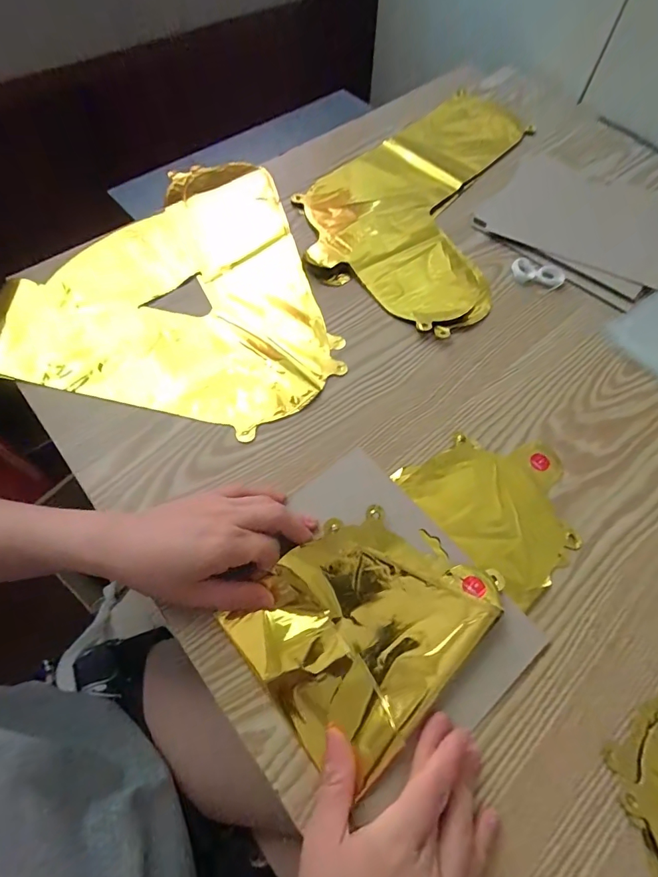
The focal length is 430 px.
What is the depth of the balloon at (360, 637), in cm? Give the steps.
Edges: (477, 570), (318, 767)
True size ≈ 17.1 cm
Size in the image = √((477 − 318)² + (767 − 570)²) = 253 px
Depth = focal length × true size / size in the image = 430 × 17.1 / 253 = 29.1 cm
